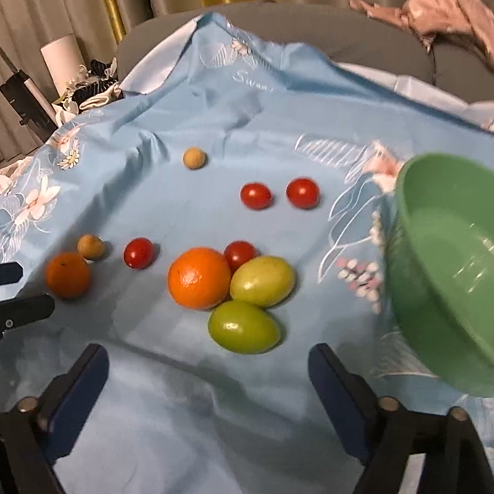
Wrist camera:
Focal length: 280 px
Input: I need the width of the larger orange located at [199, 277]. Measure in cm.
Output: Around 4.3 centimeters
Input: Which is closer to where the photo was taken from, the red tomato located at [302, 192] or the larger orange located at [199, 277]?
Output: The larger orange
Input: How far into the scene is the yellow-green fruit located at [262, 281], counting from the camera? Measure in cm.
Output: Around 18.0 centimeters
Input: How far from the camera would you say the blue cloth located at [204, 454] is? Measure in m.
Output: Around 0.139 meters
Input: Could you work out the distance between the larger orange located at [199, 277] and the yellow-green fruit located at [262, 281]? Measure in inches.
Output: Around 1.6 inches
